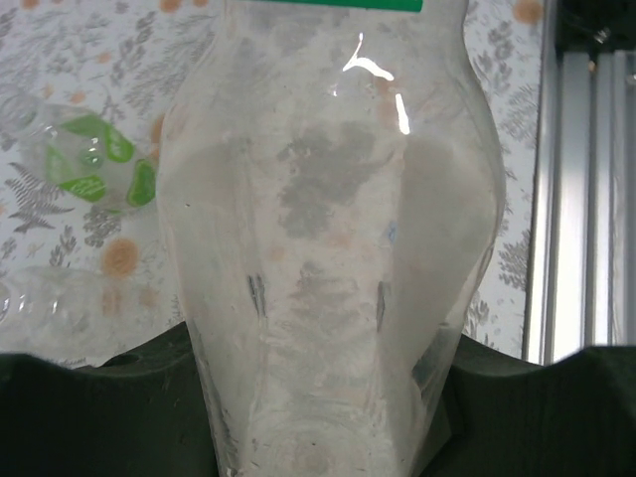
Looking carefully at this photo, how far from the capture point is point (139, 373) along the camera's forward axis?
0.201 ft

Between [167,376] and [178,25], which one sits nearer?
[167,376]

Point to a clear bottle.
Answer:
[328, 249]

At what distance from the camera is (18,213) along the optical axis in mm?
422

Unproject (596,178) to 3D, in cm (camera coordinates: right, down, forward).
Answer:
(25.0, -5.4, 34.1)

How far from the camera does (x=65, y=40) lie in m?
0.480

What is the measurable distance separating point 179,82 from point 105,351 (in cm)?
29.4

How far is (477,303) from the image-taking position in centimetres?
32.7

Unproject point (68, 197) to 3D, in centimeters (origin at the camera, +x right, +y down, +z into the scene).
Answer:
(-26.6, -4.6, 41.7)

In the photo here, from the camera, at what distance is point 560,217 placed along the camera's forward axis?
1.103ft

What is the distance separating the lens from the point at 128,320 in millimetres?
369

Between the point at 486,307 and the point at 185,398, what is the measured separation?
30.7 cm

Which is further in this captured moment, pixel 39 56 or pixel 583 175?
pixel 39 56

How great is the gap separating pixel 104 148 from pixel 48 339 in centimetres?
15.0

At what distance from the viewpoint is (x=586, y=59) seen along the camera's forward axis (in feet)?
1.221

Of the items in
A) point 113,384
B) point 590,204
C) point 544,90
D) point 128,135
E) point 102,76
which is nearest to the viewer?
point 113,384

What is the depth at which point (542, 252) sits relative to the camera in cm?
33.1

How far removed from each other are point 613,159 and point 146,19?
20.68 inches
